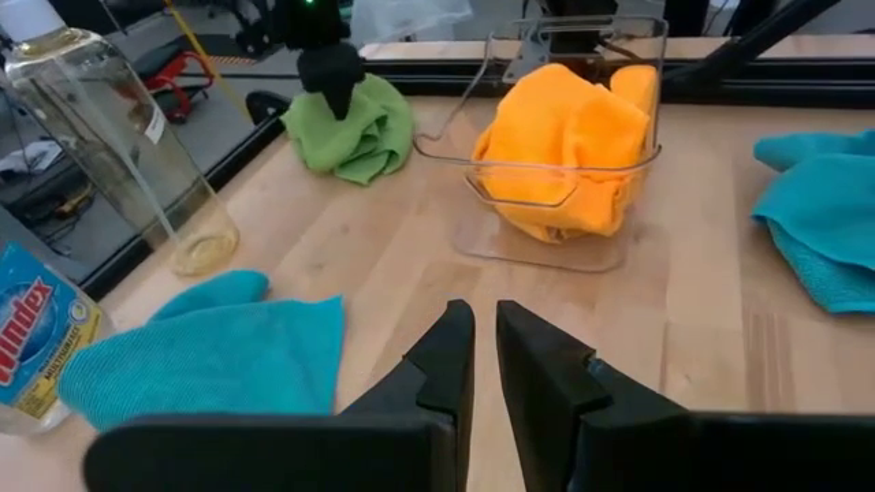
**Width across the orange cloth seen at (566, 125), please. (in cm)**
Approximately 13.5cm.

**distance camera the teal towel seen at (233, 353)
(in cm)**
Approximately 30.3cm.

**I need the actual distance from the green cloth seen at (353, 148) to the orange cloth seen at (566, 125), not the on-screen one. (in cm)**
Approximately 24.2cm.

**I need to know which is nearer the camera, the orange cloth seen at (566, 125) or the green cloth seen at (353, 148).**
The orange cloth.

